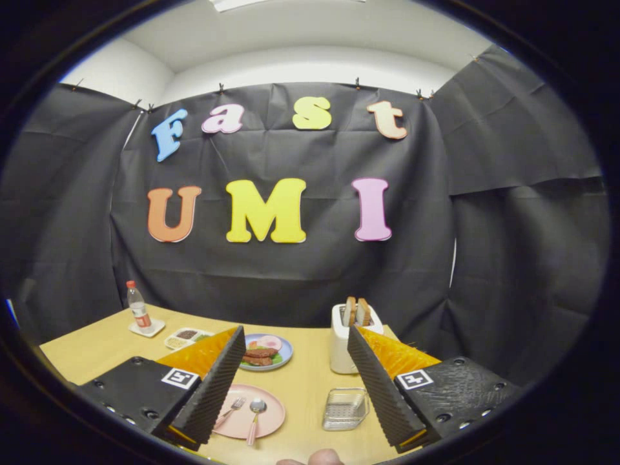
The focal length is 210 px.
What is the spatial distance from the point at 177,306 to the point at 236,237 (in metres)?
0.515

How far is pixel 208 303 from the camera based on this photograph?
0.824 metres

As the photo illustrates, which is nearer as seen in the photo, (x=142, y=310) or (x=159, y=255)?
(x=142, y=310)

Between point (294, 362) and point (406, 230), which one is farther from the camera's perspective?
point (406, 230)

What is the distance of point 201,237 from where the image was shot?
843 mm

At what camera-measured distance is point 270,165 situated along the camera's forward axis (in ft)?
2.848

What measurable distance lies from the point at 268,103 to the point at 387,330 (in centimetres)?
131.7

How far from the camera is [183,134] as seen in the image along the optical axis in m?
0.855

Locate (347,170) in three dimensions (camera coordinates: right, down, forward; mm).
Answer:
(164, -315, 872)

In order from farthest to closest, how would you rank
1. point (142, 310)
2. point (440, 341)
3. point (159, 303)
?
1. point (159, 303)
2. point (440, 341)
3. point (142, 310)

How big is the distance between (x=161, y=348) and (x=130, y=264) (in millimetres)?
645

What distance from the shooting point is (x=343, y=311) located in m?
0.565

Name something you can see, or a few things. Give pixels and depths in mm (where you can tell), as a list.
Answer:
- pink plate (273, 420)
- table (305, 374): 425 mm

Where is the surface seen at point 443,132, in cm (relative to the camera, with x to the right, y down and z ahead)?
(67.4, -58.2, 75.9)

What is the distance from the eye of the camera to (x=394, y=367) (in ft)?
0.255

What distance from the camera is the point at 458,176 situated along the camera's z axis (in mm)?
725

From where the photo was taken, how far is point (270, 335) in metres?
0.597

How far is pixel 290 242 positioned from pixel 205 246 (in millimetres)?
385
